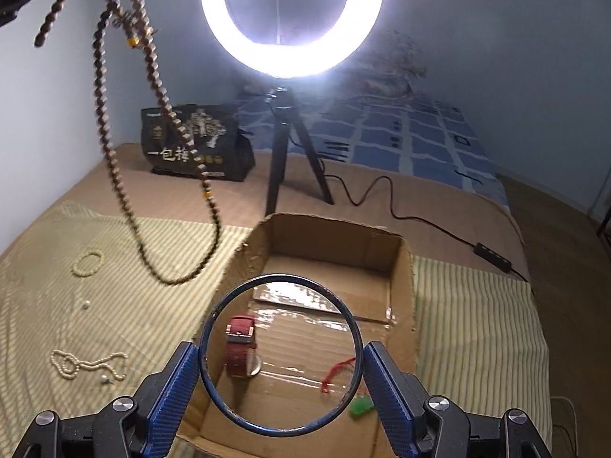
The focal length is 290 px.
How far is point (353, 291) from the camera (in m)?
0.327
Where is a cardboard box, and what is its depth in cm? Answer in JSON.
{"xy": [403, 287], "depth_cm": 28.0}
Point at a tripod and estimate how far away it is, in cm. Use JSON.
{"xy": [279, 133], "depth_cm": 37.3}
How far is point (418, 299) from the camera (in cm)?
32.0
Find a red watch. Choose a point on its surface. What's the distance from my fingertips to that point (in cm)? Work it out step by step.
Where the fingertips would meet: pixel (283, 350), depth: about 12.9 cm
Red watch: pixel (238, 348), depth: about 22.8 cm
Ahead = object depth - fingertip depth = 22.8 - 12.9 = 9.9 cm
Right of the fingertips: about -3.5 cm
Down from the fingertips: about 2.7 cm
Total distance = sqrt(ahead^2 + right^2 + down^2) = sqrt(9.9^2 + (-3.5)^2 + 2.7^2) = 10.8 cm
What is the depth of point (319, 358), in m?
0.275
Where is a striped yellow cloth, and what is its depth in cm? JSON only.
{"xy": [50, 315], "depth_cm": 32.1}
